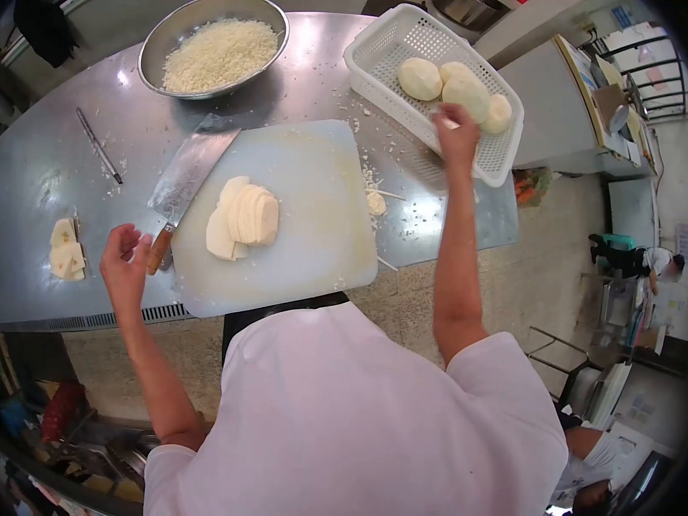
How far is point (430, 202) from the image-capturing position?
1.923 ft

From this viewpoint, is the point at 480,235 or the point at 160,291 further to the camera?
the point at 480,235

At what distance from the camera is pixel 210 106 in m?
0.446

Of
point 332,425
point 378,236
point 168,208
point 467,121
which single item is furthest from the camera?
point 378,236

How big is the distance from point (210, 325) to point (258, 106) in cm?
129.8

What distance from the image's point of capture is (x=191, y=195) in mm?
420

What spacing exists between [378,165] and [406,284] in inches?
46.23

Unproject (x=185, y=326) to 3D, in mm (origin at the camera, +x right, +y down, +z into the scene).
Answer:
(-903, 399, 1284)

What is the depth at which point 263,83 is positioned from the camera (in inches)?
18.51

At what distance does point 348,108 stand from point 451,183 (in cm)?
31.0

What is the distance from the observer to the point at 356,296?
4.873ft

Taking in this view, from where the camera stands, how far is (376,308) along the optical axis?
5.243 ft

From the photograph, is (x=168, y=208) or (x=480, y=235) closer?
(x=168, y=208)

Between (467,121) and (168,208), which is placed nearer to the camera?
(467,121)

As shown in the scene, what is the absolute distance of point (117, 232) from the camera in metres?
0.269

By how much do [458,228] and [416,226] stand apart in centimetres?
20.8

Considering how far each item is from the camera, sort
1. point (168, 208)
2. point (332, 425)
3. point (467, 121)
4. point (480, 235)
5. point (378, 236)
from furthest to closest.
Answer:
point (480, 235) > point (378, 236) > point (168, 208) > point (467, 121) > point (332, 425)

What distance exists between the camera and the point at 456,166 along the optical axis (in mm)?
350

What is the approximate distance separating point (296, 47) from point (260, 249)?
1.607ft

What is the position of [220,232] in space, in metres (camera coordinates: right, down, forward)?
(-0.215, -0.045, 0.425)

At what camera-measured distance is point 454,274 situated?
0.369 m

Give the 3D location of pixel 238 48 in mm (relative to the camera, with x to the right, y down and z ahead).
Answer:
(-195, -405, 357)

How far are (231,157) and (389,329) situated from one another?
1457 mm
